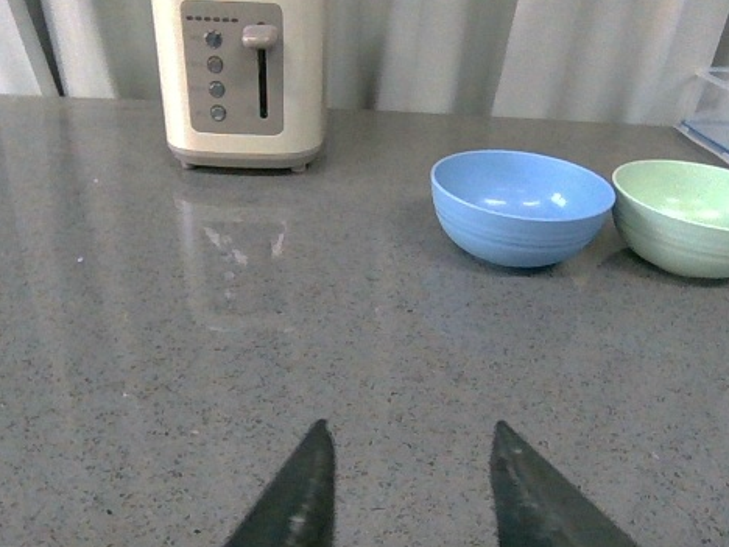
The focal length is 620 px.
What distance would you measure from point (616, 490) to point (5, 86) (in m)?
0.886

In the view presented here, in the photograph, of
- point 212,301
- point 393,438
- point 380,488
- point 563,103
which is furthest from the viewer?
point 563,103

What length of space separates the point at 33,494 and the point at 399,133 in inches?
23.89

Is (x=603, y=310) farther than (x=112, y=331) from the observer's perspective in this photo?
Yes

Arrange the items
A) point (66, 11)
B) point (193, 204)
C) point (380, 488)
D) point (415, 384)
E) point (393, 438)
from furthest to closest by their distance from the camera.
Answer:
point (66, 11), point (193, 204), point (415, 384), point (393, 438), point (380, 488)

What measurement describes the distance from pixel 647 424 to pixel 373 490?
0.507 ft

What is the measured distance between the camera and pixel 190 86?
550 millimetres

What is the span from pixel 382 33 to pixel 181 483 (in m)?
0.658

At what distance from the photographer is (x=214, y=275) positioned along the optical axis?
1.452ft

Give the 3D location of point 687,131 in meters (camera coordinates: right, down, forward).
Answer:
(0.412, -0.180, 0.813)

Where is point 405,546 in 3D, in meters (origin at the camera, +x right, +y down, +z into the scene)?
(0.017, 0.113, 0.252)

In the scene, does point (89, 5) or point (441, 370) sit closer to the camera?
point (441, 370)

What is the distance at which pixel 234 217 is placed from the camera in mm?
532

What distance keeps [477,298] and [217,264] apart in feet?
0.622

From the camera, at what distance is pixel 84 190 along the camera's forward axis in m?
0.568

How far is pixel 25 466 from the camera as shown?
0.908 ft

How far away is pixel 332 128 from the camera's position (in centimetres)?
77.5

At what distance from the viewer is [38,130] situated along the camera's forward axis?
721 millimetres

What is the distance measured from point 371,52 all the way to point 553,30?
225mm

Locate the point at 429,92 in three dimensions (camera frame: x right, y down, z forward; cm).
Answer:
(8.3, -23.4, 82.6)

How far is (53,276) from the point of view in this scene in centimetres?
42.9

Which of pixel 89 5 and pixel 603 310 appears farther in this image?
pixel 89 5

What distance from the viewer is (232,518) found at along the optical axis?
0.259 m
